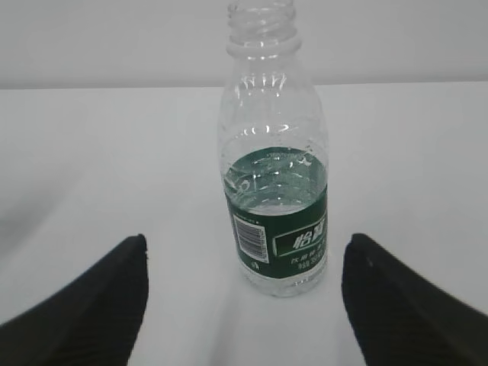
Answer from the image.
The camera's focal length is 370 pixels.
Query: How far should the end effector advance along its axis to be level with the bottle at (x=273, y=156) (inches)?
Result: about 2.6 inches
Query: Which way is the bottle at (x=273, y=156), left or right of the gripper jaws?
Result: right
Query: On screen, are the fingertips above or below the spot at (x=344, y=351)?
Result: above
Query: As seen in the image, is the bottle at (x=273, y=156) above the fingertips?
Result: yes
